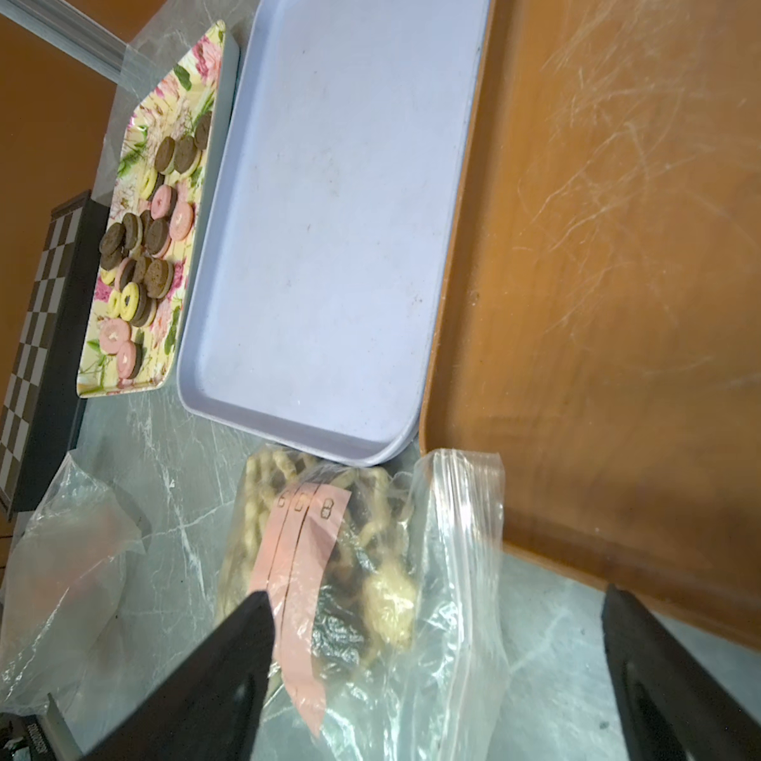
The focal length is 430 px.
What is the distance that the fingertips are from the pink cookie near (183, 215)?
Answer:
About 384 mm
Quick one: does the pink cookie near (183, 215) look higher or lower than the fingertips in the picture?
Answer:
Higher
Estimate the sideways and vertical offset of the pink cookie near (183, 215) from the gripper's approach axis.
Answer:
219 mm to the left, 37 mm up
